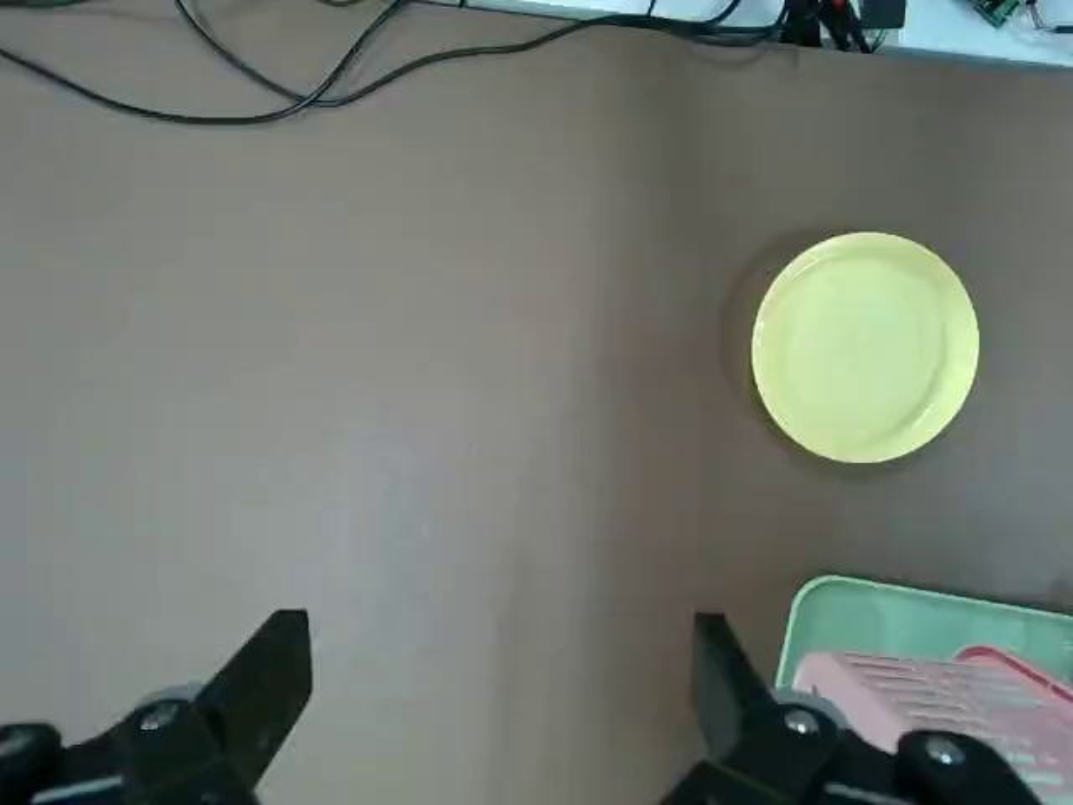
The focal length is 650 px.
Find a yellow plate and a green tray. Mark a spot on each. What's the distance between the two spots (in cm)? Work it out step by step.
Yellow plate: at (865, 334), depth: about 53.7 cm
Green tray: at (840, 612), depth: about 55.0 cm
Difference across the image: about 23.6 cm
Depth difference = 55.0 - 53.7 = 1.3 cm
Total distance = sqrt(difference across the image^2 + depth difference^2) = sqrt(23.6^2 + 1.3^2) = 23.6 cm
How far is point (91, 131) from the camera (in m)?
0.523
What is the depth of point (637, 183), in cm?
53.2
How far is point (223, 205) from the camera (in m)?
0.527
